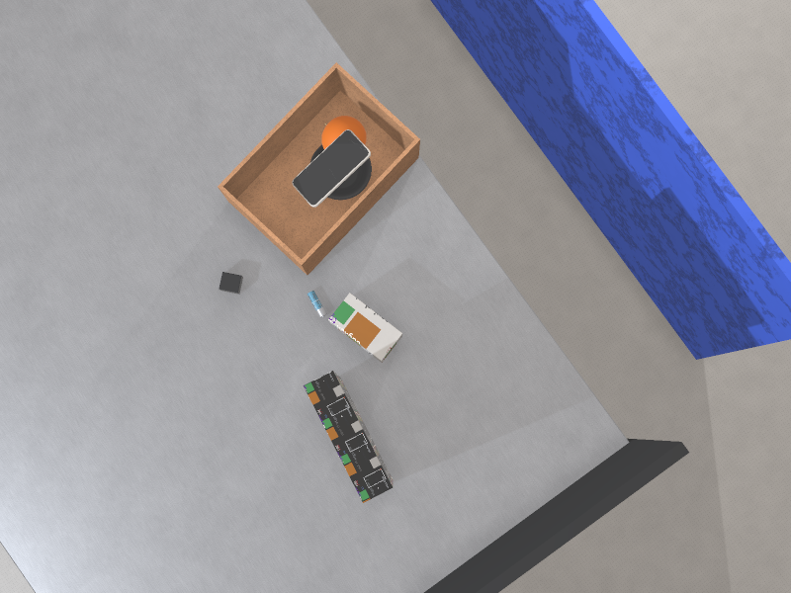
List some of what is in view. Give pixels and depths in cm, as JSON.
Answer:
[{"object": "block", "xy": [230, 283], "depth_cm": 257.0}, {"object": "phone", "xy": [331, 168], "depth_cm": 248.9}]

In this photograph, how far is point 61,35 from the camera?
264.2cm

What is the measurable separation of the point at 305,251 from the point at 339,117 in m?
0.258

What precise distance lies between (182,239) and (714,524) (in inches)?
59.32

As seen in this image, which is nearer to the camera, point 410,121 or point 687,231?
point 687,231

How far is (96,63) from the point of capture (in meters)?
2.637

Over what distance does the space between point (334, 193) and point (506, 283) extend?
0.357 meters

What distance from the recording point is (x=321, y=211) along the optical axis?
2.609m

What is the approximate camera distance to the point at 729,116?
3433 millimetres

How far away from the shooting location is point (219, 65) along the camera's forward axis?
2.637 metres

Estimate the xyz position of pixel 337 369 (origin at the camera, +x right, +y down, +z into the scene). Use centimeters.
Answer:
(-10.6, 13.3, 258.6)

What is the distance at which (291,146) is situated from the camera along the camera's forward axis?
2.620 metres

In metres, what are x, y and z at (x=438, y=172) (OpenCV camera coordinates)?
(0.104, -0.300, 3.420)

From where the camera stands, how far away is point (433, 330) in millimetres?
2592

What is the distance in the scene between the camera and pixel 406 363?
2587 mm

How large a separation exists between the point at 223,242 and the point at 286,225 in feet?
0.390

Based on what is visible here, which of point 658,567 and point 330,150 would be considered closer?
point 330,150

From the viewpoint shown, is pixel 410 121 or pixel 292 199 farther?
pixel 410 121
